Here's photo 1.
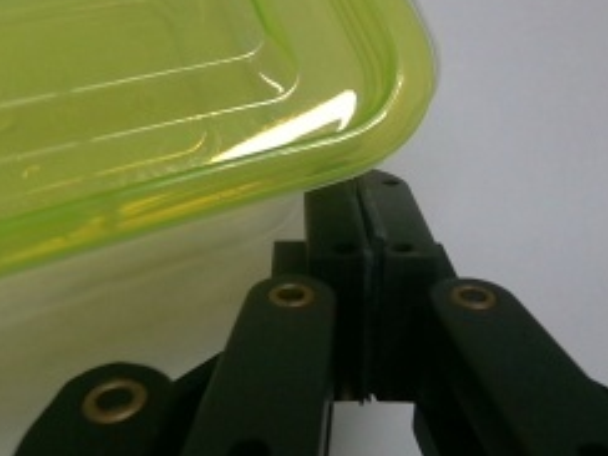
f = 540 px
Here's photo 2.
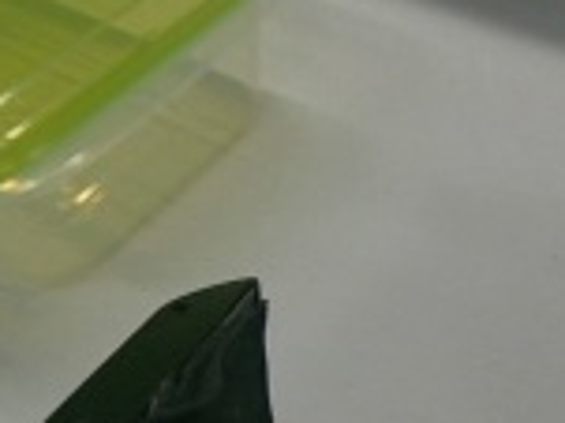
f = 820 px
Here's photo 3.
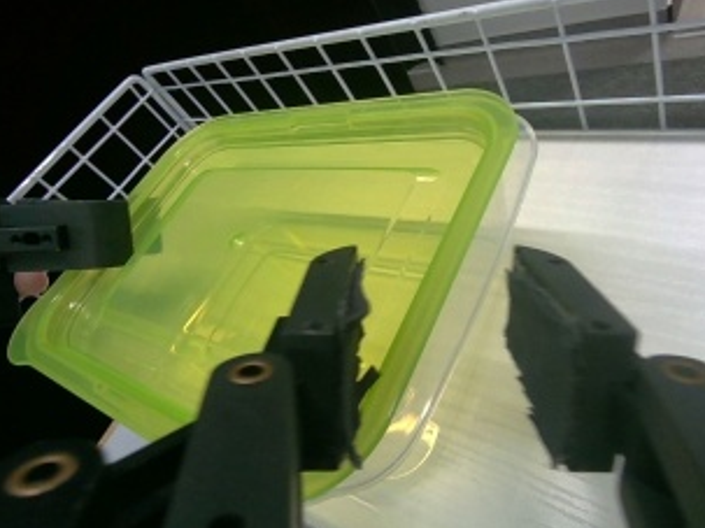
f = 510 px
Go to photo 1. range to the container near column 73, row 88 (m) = 0.121
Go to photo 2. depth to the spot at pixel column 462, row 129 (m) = 0.225
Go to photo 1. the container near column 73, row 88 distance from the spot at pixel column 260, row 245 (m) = 0.055
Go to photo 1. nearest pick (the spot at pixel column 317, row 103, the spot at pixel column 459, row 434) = spot at pixel column 459, row 434
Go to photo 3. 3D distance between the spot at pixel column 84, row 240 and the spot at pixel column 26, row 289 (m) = 0.044
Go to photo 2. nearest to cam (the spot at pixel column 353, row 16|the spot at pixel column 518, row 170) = spot at pixel column 518, row 170
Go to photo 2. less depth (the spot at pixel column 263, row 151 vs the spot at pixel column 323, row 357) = spot at pixel column 323, row 357
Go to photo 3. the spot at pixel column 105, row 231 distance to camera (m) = 0.207
